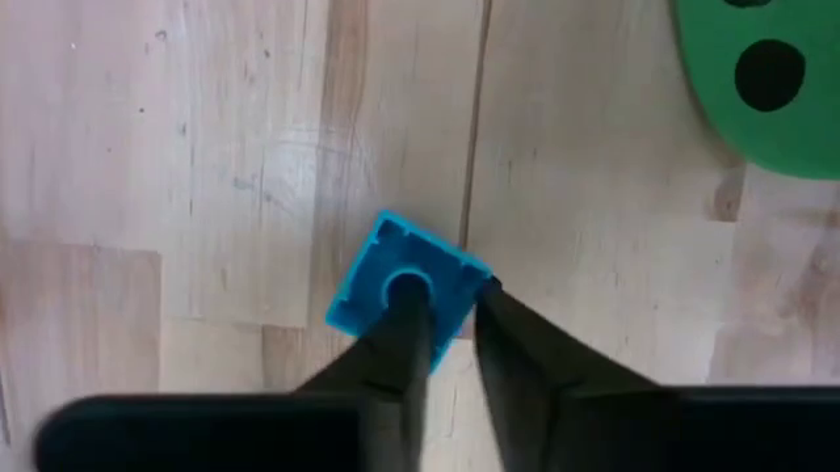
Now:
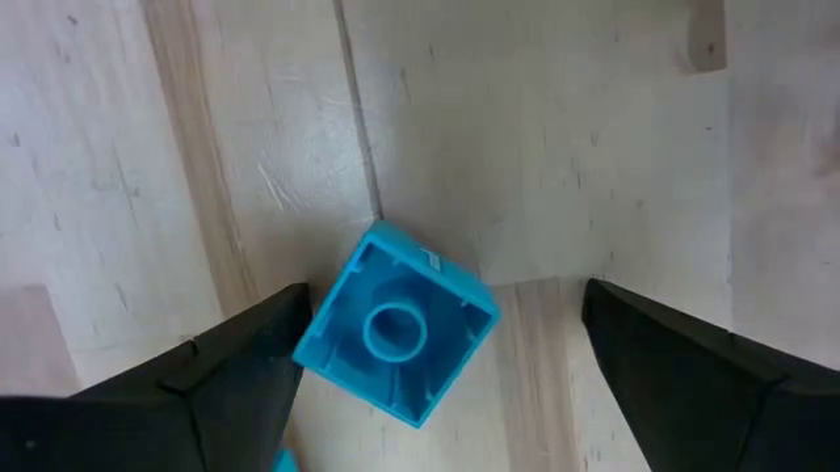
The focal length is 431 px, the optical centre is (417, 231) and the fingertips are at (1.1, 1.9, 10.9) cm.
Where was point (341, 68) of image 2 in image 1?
[465, 149]
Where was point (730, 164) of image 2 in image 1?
[725, 292]
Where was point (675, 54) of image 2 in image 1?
[704, 204]
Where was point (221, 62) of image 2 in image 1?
[374, 115]
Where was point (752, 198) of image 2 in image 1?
[736, 321]
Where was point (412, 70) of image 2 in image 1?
[517, 163]
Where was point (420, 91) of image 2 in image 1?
[519, 179]
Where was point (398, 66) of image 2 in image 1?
[507, 157]
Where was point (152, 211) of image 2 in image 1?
[277, 216]
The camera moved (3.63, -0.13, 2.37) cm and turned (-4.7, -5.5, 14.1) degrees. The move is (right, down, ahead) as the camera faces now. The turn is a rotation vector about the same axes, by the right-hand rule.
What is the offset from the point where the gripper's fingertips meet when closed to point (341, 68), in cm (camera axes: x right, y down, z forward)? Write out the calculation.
In image 1: (465, 149)
Lens distortion: small
Without the rotation = (465, 149) rotated by (4.7, 5.5, -14.1) degrees = (482, 96)
Shift in x = 482 - 341 = 141 px
Pixels from centre = 482 - 417 = 65 px
Depth = (focal length · move right - pixels from centre · move ahead) / shift = (431 · 3.63 - 65 · 2.37) / 141 = (1564.53 - 154.05) / 141 = 1410.48 / 141 = 10.0 cm
Right of the camera = (x - centre x) · depth / focal length = (341 - 417) · 10.0 / 431 = -1.8 cm
Down from the camera = (y - centre y) · depth / focal length = (68 - 231) · 10.0 / 431 = -3.8 cm
From the fingertips = (right, down, depth) - fingertips = (-1.8, -3.8, 10.0) - (1.1, 1.9, 10.9) = (-2.9, -5.7, -0.9) cm
Is that point where the fingertips would close? no
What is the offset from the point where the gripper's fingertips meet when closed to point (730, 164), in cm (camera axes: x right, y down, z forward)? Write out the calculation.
In image 1: (725, 292)
Lens distortion: small
Without the rotation = (725, 292) rotated by (4.7, 5.5, -14.1) degrees = (793, 172)
Shift in x = 793 - 730 = 63 px
Pixels from centre = 793 - 417 = 376 px
Depth = (focal length · move right - pixels from centre · move ahead) / shift = (431 · 3.63 - 376 · 2.37) / 63 = (1564.53 - 891.12) / 63 = 673.41 / 63 = 10.7 cm
Right of the camera = (x - centre x) · depth / focal length = (730 - 417) · 10.7 / 431 = 7.8 cm
Down from the camera = (y - centre y) · depth / focal length = (164 - 231) · 10.7 / 431 = -1.7 cm
From the fingertips = (right, down, depth) - fingertips = (7.8, -1.7, 10.7) - (1.1, 1.9, 10.9) = (6.7, -3.6, -0.2) cm
Is that point where the fingertips would close? no
